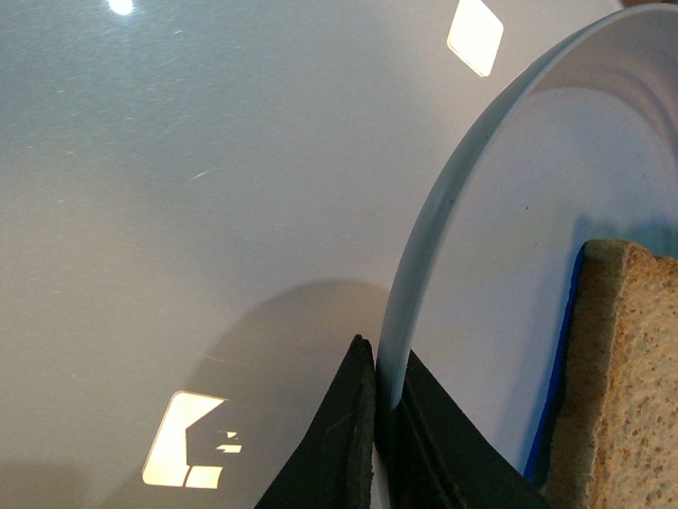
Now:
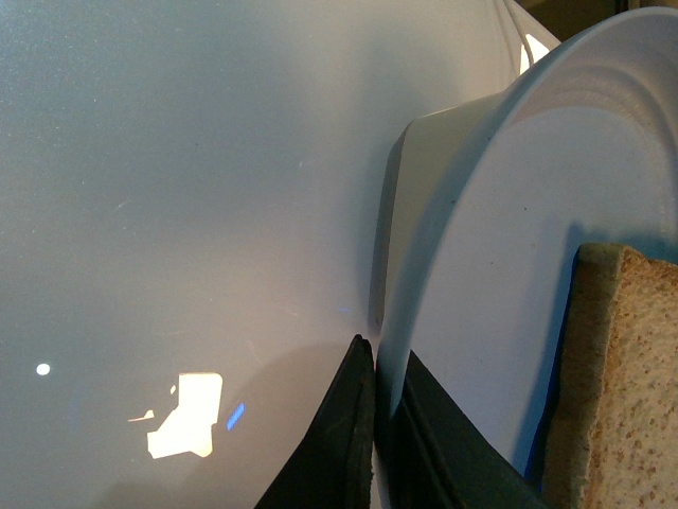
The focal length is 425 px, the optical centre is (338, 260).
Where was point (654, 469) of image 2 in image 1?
moved
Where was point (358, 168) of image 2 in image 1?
hidden
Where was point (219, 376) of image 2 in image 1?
hidden
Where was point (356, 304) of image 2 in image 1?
hidden
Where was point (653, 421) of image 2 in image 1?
moved
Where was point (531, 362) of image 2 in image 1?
moved
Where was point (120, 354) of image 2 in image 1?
hidden
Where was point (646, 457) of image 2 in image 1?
moved
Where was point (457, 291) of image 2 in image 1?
moved
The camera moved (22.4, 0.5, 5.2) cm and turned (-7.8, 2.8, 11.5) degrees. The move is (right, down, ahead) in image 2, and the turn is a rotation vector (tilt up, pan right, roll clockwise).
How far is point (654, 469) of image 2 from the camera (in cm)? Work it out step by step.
Same point in image 1: it moved, so can't triangulate
Depth ≈ 14.0 cm
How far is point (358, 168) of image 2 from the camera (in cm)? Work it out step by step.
Same point in image 1: hidden, so can't triangulate
Depth ≈ 41.7 cm
